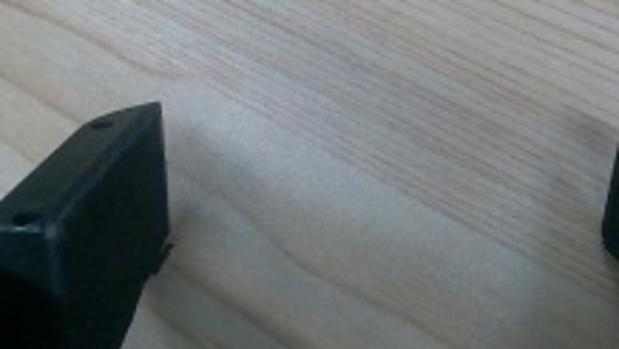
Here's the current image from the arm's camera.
### distance camera the spot at [80, 63]
a. 19.4 centimeters
b. 11.9 centimeters
b

### What's the length of the vector from the spot at [95, 12] to the spot at [239, 234]?
a. 5.7 centimeters
b. 12.3 centimeters
a

### Taking depth into account, what's the distance between the spot at [80, 63] and the spot at [52, 256]?
a. 4.9 centimeters
b. 7.0 centimeters
b

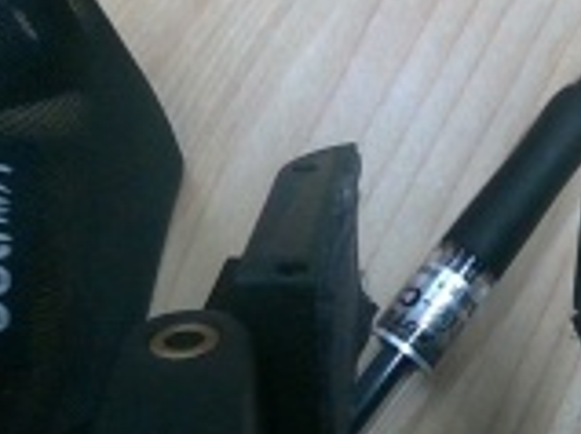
### distance camera the spot at [301, 326]
a. 4.3 centimeters
b. 2.4 centimeters
c. 13.7 centimeters
d. 7.7 centimeters
d

### What's the length of the vector from the spot at [9, 410] to the spot at [301, 326]?
a. 0.9 centimeters
b. 2.6 centimeters
c. 4.6 centimeters
d. 1.5 centimeters
b

### Taking depth into account, what's the distance between the spot at [389, 63] and the spot at [272, 304]?
a. 9.4 centimeters
b. 14.7 centimeters
a

